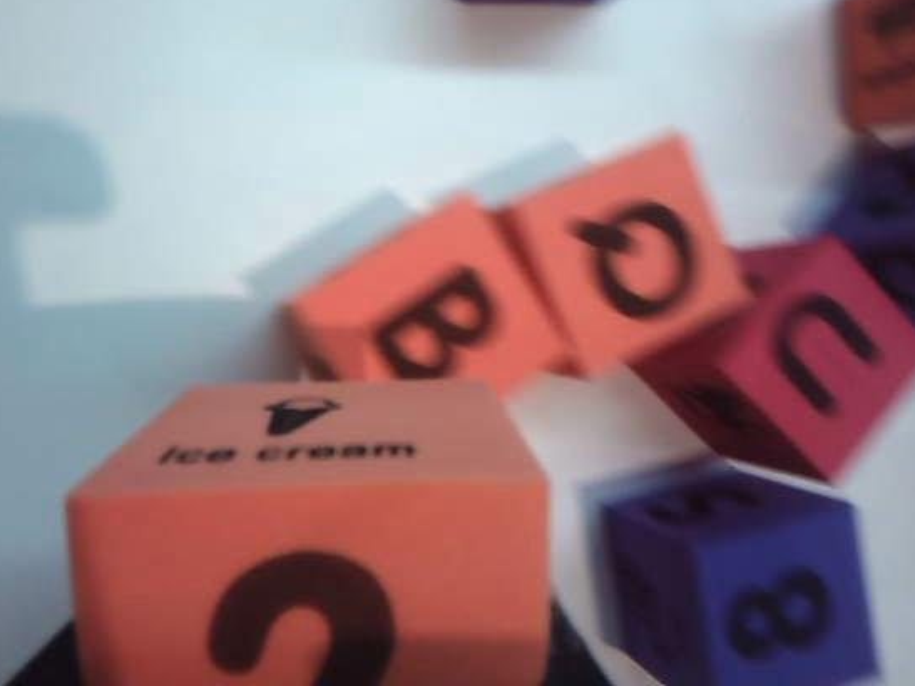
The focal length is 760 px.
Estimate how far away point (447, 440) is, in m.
0.091
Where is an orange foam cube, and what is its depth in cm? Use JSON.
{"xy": [882, 15], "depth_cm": 25.3}
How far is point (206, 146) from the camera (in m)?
0.220
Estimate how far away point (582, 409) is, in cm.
24.5
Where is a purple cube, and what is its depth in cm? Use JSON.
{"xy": [736, 569], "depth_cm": 19.7}
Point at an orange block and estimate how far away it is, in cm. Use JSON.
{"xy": [286, 534], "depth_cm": 7.6}
